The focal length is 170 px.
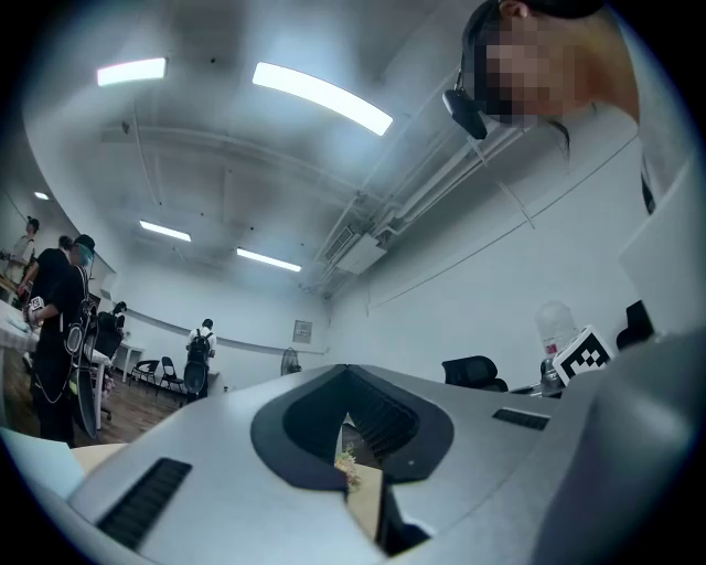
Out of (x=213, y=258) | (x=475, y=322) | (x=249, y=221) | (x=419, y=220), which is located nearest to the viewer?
(x=475, y=322)

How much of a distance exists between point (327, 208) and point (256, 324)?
10.808ft

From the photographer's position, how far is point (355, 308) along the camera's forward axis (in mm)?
3647

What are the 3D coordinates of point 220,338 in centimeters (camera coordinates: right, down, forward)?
(-317.8, 135.6, 327.0)

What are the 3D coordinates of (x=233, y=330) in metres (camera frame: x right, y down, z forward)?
(-2.903, 1.187, 3.472)

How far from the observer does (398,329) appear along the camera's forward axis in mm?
2365

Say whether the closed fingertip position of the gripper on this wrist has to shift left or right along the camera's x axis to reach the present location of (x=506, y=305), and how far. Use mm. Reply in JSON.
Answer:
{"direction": "right", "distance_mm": 1418}

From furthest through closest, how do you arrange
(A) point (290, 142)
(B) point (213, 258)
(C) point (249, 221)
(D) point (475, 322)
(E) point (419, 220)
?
1. (B) point (213, 258)
2. (C) point (249, 221)
3. (E) point (419, 220)
4. (A) point (290, 142)
5. (D) point (475, 322)

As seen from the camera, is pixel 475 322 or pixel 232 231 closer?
pixel 475 322

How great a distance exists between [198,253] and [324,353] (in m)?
4.37

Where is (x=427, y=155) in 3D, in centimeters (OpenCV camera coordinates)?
(89.3, -151.1, 159.2)

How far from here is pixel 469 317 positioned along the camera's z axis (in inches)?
59.49

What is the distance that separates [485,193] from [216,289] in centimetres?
555.1

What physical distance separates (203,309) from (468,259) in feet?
17.23

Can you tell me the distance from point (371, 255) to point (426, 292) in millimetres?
1167

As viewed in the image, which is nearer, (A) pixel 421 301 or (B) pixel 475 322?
(B) pixel 475 322

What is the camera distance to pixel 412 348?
2063 millimetres

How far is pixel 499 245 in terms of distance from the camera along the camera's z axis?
1350mm

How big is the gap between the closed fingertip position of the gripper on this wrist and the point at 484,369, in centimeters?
106.0

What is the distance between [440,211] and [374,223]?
100.4cm

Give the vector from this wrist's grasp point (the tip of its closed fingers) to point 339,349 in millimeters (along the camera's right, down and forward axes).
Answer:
(-321, 1563, 3703)

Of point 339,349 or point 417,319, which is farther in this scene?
point 339,349

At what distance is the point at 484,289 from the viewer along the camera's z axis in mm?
1427

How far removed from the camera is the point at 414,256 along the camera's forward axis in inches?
96.33

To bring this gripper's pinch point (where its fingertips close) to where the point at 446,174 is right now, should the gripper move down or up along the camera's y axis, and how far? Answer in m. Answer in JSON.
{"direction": "up", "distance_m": 1.173}

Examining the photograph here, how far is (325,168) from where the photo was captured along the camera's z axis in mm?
2140

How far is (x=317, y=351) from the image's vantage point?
4395mm
